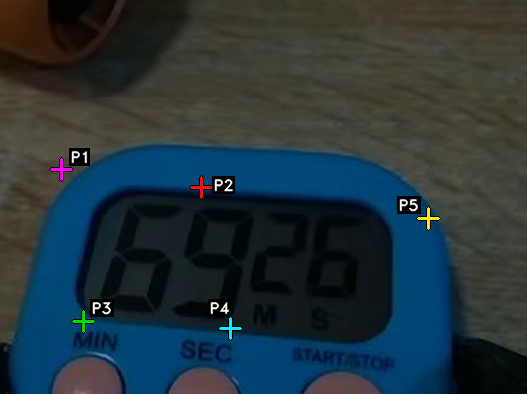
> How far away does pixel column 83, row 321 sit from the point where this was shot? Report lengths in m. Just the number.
0.110
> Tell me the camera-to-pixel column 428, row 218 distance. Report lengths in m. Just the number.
0.121
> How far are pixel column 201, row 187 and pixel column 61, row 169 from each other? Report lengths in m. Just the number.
0.045
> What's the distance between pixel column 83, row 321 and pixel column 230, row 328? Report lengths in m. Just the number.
0.022
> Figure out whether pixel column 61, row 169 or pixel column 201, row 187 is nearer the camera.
pixel column 201, row 187
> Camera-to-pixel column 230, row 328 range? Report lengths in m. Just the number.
0.109
